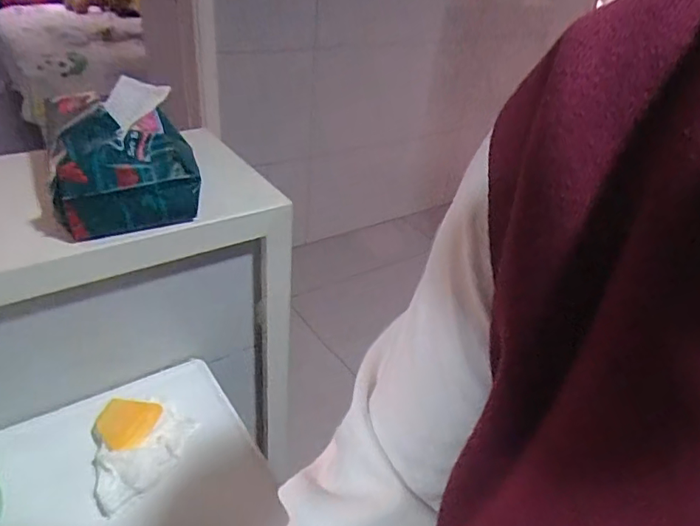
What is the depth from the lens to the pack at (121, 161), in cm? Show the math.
Edges: (121, 76), (149, 229)
True size parallel to the image plane ≈ 14.5 cm
Apparent size = sqrt((149 - 121)^2 + (229 - 76)^2) = 156 px
Focal length ≈ 530 px
Distance = focal length * true size / apparent size = 530 * 14.5 / 156 = 49.3 cm
